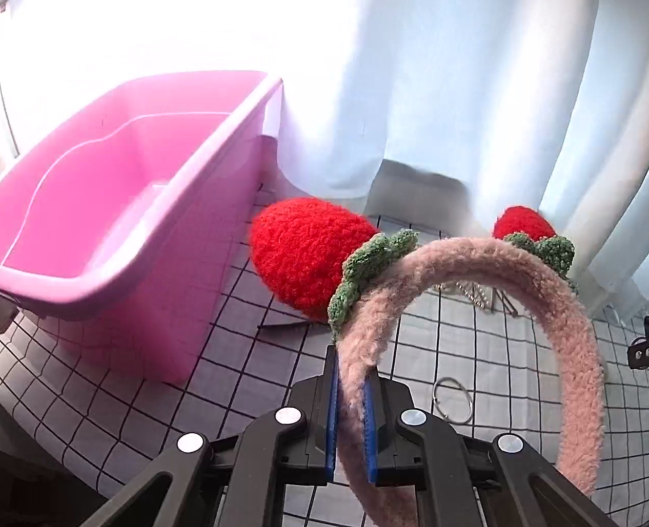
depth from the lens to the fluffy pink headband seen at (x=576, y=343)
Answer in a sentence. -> The fluffy pink headband seen at (x=576, y=343) is at a depth of 105 mm.
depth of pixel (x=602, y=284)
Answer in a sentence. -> Pixel (x=602, y=284) is at a depth of 321 mm.
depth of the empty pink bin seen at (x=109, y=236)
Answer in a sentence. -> The empty pink bin seen at (x=109, y=236) is at a depth of 364 mm.
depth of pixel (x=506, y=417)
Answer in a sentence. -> Pixel (x=506, y=417) is at a depth of 268 mm.
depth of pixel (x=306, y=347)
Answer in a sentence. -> Pixel (x=306, y=347) is at a depth of 311 mm.
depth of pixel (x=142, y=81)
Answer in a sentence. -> Pixel (x=142, y=81) is at a depth of 334 mm.
